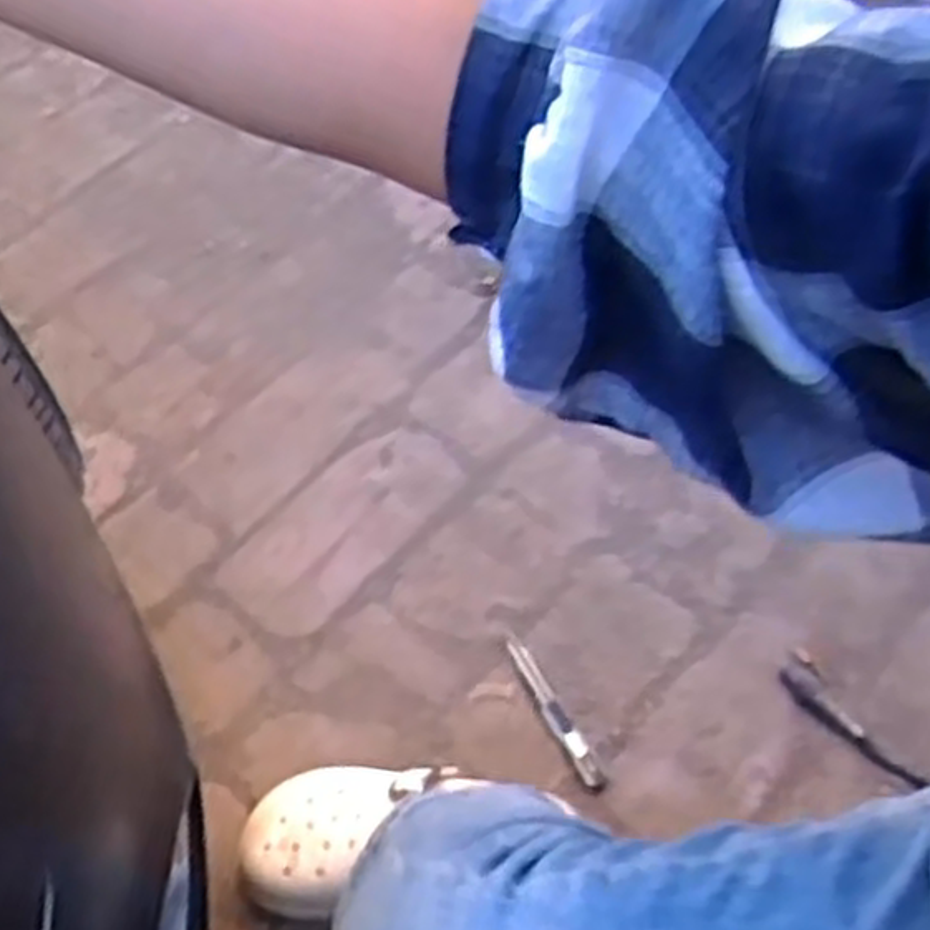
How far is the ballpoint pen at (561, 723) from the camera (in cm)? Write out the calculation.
Edges: (504, 638), (602, 790)
Real span parallel to the image plane ≈ 14.8 cm
Apparent span = sqrt((602 - 504)^2 + (790 - 638)^2) = 181 px
Focal length ≈ 1190 px
Depth = focal length * real span / apparent span = 1190 * 14.8 / 181 = 97.3 cm
